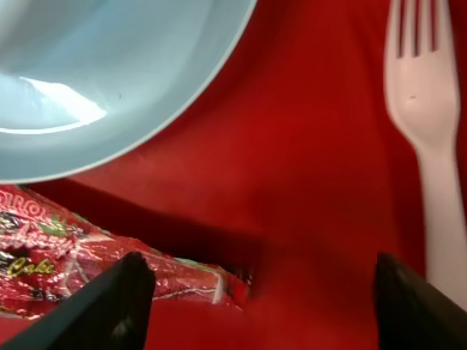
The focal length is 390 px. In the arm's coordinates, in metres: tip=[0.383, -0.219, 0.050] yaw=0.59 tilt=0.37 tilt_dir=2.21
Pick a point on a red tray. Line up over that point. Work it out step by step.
Red tray: pixel (271, 186)
Spot straight below the gripper: (263, 211)
Gap right in the picture ≈ 0.002 m
Gap up in the picture ≈ 0.011 m
Picture right, in the arm's axes = (cos(yaw), sin(yaw)) = (cos(0.59), sin(0.59)) = (0.831, 0.556)
Picture up, in the arm's axes = (-sin(yaw), cos(yaw)) = (-0.556, 0.831)
Move = gap right × picture right + gap up × picture up = 0.002 × (0.831, 0.556) + 0.011 × (-0.556, 0.831) = (-0.004, 0.010) m
Target = tip + move = (0.383, -0.219) + (-0.004, 0.010) = (0.379, -0.209) m
Length of the move = √((-0.004)² + 0.010²) = 0.011 m
Already lined up (within 0.02 m)? 0.011 < 0.02, so yes
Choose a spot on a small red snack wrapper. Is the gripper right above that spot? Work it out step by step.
Small red snack wrapper: pixel (2, 247)
Spot straight below the gripper: (263, 211)
Gap right in the picture ≈ -0.095 m
Gap up in the picture ≈ -0.011 m
Picture right, in the arm's axes = (cos(yaw), sin(yaw)) = (cos(0.59), sin(0.59)) = (0.831, 0.556)
Picture up, in the arm's axes = (-sin(yaw), cos(yaw)) = (-0.556, 0.831)
Move = gap right × picture right + gap up × picture up = -0.095 × (0.831, 0.556) + (-0.011) × (-0.556, 0.831) = (-0.073, -0.062) m
Target = tip + move = (0.383, -0.219) + (-0.073, -0.062) = (0.310, -0.281) m
Length of the move = √((-0.073)² + (-0.062)²) = 0.096 m
Lined up (within 0.02 m)? 0.096 ≥ 0.02, so no
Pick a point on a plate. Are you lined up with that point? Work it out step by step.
Plate: pixel (29, 124)
Spot straight below the gripper: (263, 211)
Gap right in the picture ≈ -0.086 m
Gap up in the picture ≈ 0.033 m
Picture right, in the arm's axes = (cos(yaw), sin(yaw)) = (cos(0.59), sin(0.59)) = (0.831, 0.556)
Picture up, in the arm's axes = (-sin(yaw), cos(yaw)) = (-0.556, 0.831)
Move = gap right × picture right + gap up × picture up = -0.086 × (0.831, 0.556) + 0.033 × (-0.556, 0.831) = (-0.090, -0.020) m
Target = tip + move = (0.383, -0.219) + (-0.090, -0.020) = (0.293, -0.239) m
Length of the move = √((-0.090)² + (-0.020)²) = 0.092 m
Lined up (within 0.02 m)? 0.092 ≥ 0.02, so no
